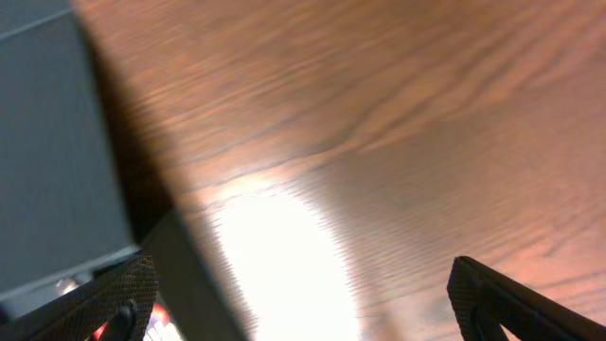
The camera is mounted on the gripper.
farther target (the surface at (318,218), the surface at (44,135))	the surface at (318,218)
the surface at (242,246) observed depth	29.0 cm
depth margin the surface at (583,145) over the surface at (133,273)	19.6 cm
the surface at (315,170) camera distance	27.2 cm
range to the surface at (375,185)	27.9 cm
